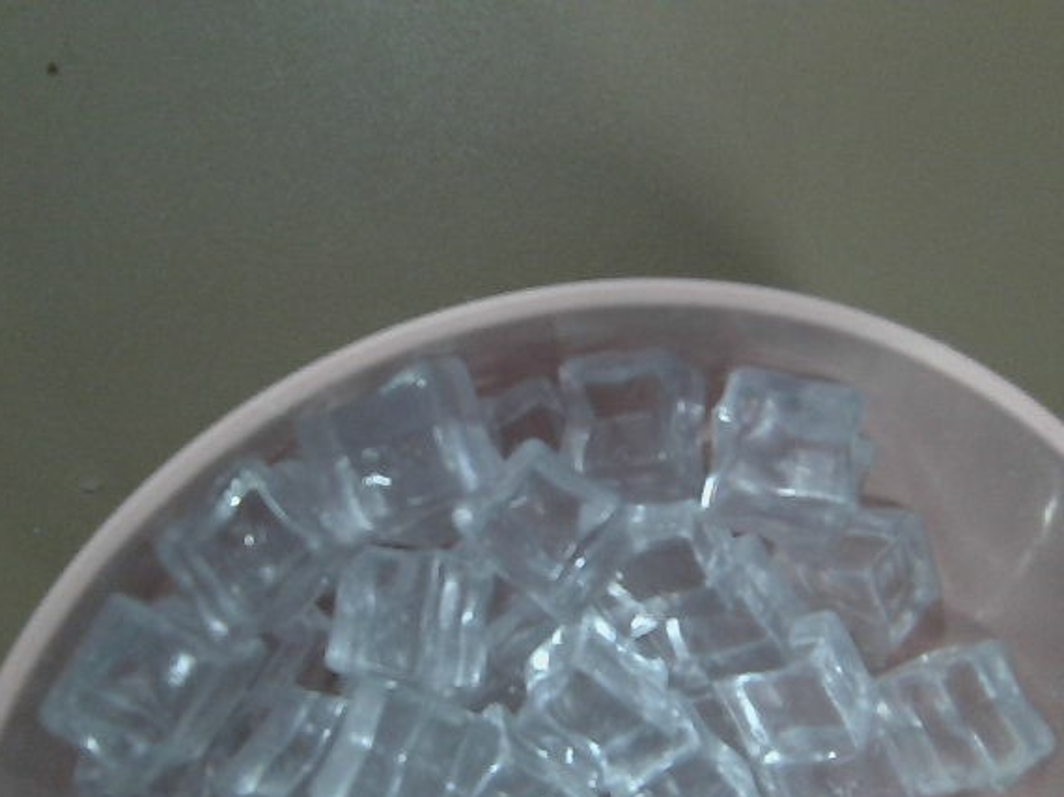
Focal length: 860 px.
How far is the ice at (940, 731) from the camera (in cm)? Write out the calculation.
True size ≈ 2.7 cm
Opposite edges: (896, 754), (1021, 692)
Size in pixels = √((1021 − 896)² + (754 − 692)²) = 140 px
Distance from the camera = focal length × true size / size in pixels = 860 × 2.7 / 140 = 16.6 cm
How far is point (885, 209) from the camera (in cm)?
21.7
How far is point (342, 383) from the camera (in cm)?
11.5
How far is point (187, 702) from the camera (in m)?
0.133
